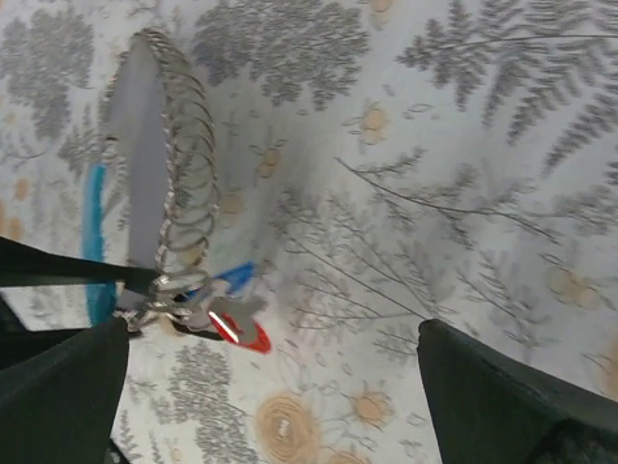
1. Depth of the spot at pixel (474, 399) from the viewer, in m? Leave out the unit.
0.107
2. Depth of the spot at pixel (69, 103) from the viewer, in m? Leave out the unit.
0.383
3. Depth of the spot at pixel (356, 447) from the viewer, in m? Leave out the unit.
0.237
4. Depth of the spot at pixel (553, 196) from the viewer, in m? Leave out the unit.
0.197
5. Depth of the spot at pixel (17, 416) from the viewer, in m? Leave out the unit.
0.080
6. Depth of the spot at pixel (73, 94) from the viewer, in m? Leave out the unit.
0.380
